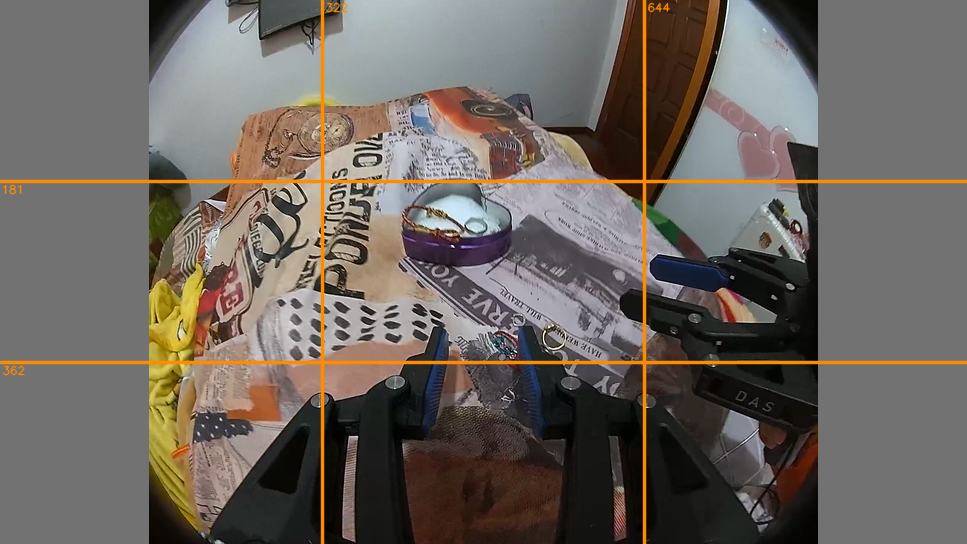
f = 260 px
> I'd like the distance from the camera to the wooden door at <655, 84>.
It's roughly 1.132 metres from the lens.
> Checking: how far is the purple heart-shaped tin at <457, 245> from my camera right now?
Depth: 0.217 metres.
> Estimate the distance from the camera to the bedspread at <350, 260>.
0.190 metres or so.
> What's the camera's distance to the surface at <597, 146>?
About 1.847 metres from the camera.
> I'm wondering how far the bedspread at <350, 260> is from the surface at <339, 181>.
~0.153 metres
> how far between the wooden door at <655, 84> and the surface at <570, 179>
Roughly 1.769 metres.
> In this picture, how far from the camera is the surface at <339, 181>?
Close to 0.275 metres.
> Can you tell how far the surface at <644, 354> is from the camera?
That's 0.168 metres.
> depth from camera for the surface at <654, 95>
Roughly 1.191 metres.
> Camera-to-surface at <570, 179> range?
Somewhere near 0.337 metres.
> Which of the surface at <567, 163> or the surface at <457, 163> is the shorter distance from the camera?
The surface at <457, 163> is nearer the lens.
